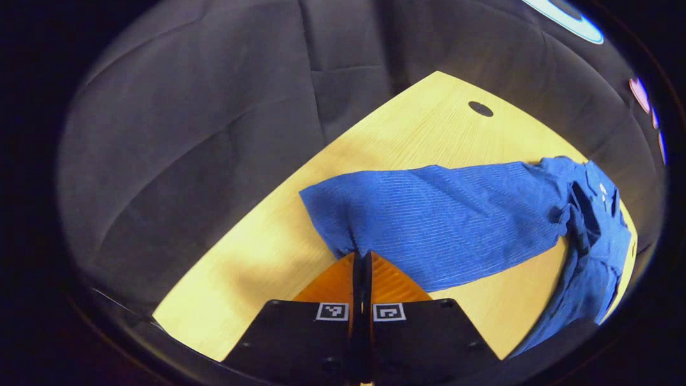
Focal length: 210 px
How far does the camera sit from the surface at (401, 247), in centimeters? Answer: 15.6
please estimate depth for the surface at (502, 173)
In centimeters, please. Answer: 19.8
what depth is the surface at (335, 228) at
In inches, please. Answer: 6.6
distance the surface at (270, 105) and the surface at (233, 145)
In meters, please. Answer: 0.139
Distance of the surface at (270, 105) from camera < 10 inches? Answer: No.
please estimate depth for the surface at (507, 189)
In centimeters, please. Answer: 18.2
